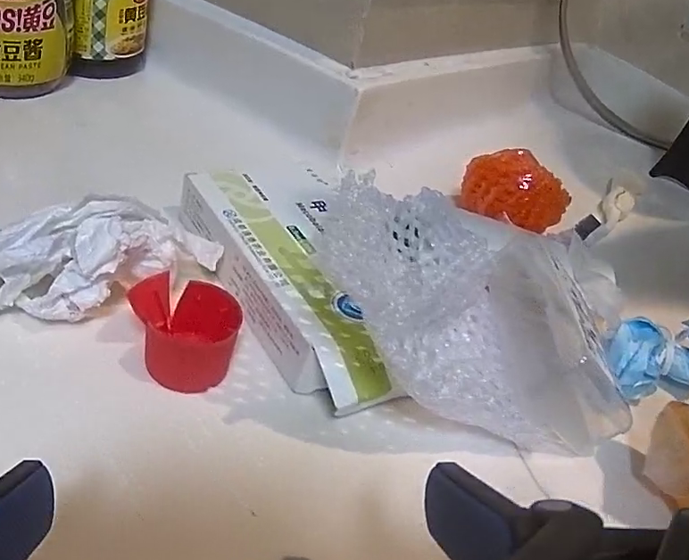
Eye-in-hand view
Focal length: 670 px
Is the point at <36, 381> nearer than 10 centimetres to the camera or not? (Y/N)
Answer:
N
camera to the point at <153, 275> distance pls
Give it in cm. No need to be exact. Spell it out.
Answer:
twenty-five centimetres
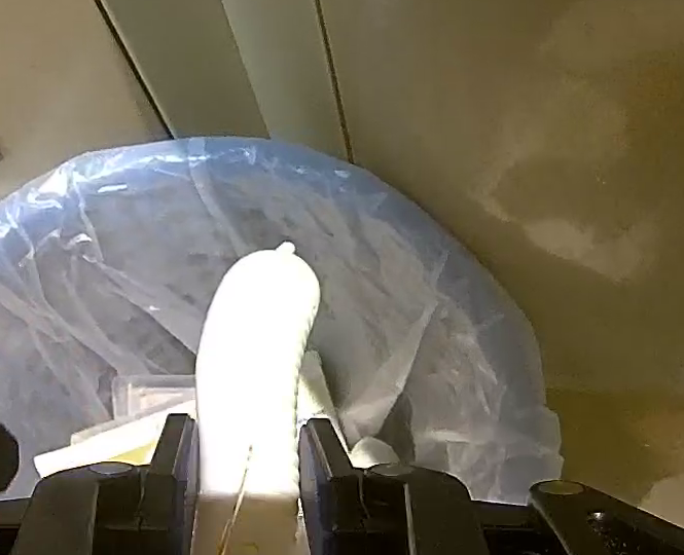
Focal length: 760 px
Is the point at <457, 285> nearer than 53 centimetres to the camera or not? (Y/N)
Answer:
Y
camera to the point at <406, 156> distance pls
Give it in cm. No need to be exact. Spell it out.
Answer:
twenty-four centimetres
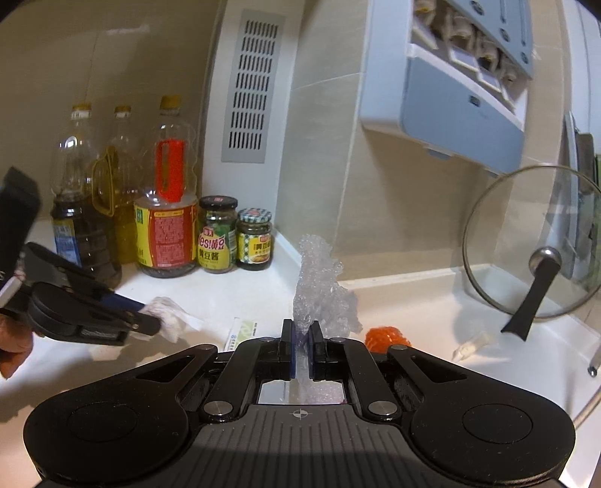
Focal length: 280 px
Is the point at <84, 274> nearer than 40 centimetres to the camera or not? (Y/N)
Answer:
Y
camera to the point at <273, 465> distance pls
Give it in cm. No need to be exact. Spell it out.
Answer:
four centimetres
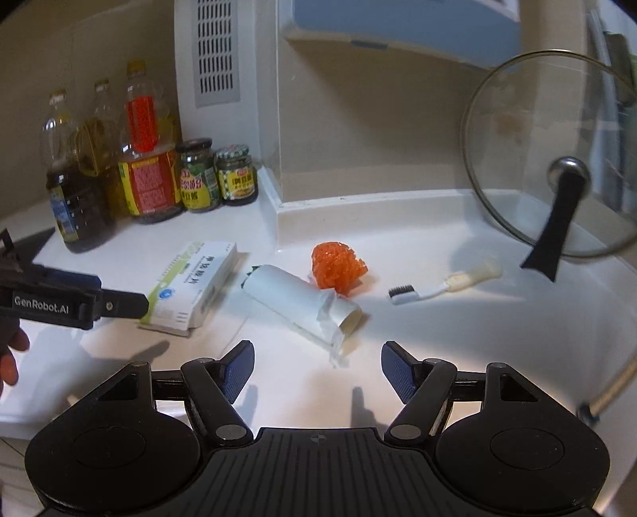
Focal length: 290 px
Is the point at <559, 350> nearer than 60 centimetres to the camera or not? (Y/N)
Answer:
Y
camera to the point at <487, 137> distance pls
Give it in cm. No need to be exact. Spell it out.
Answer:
thirty-eight centimetres
